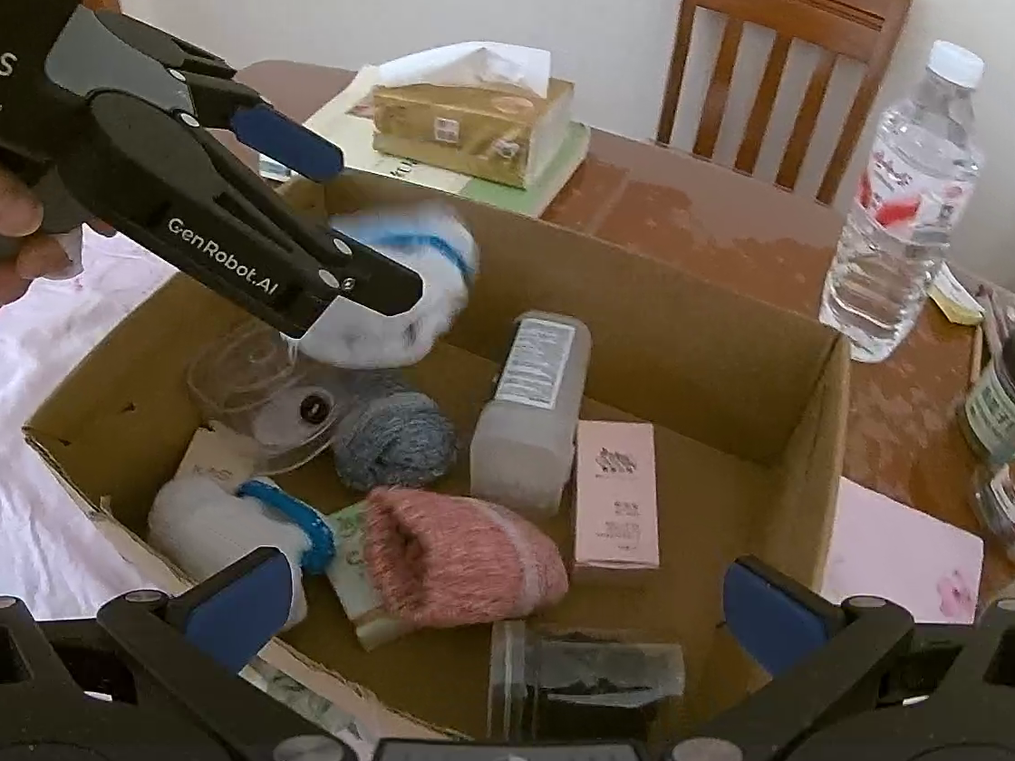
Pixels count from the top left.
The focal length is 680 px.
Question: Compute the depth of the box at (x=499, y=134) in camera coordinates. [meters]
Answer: Somewhere near 0.454 m.

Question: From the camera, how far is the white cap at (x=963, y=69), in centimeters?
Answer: Roughly 27.5 cm from the viewpoint.

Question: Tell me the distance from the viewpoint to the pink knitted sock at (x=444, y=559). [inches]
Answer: That's 9.9 in.

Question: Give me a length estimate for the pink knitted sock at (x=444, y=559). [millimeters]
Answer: It measures roughly 83 mm.

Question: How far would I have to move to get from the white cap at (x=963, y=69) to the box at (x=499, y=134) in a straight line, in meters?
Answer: Around 0.313 m.

